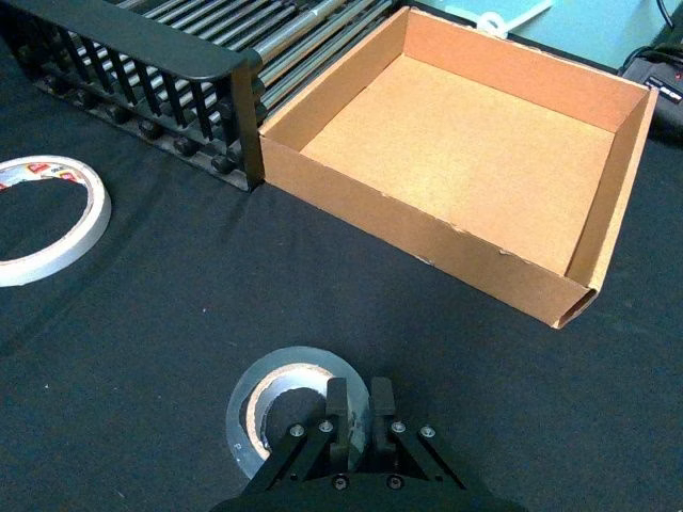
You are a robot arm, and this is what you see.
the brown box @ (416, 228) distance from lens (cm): 22.7
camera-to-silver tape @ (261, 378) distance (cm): 18.1
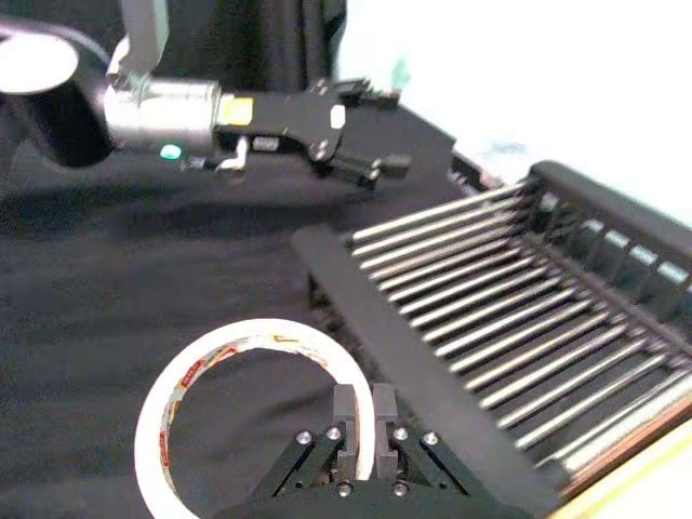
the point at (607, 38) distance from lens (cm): 40.9
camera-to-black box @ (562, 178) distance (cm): 37.3
